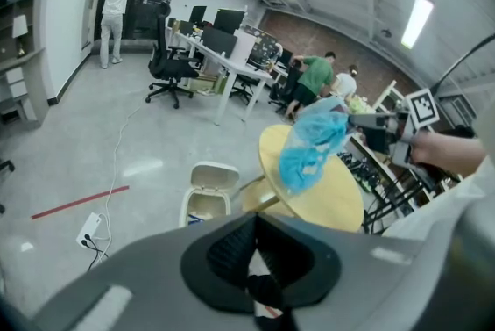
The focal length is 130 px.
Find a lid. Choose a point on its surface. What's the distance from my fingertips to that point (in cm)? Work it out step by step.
Where the fingertips would meet: at (261, 207), depth ≈ 11.0 cm
Lid: at (208, 175), depth ≈ 49.5 cm
Ahead = object depth - fingertip depth = 49.5 - 11.0 = 38.5 cm
Right of the fingertips ≈ -17.7 cm
Down from the fingertips ≈ 5.6 cm
Straight-line distance = sqrt(ahead^2 + right^2 + down^2) = sqrt(38.5^2 + (-17.7)^2 + 5.6^2) = 42.7 cm
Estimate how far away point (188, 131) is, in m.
1.347
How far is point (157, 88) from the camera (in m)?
1.591
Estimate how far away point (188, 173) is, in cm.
102.3
